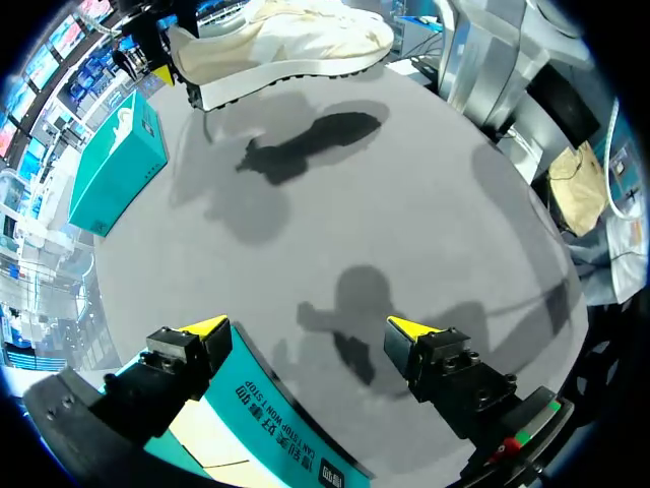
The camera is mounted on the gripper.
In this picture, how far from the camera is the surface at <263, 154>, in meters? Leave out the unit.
0.359

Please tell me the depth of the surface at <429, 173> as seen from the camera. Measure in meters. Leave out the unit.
0.313

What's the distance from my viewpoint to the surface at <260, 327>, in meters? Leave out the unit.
0.280

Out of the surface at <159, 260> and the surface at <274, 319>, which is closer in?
surface at <274, 319>

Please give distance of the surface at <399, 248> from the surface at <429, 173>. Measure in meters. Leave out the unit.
0.146

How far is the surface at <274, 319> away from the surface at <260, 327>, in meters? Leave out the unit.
0.025

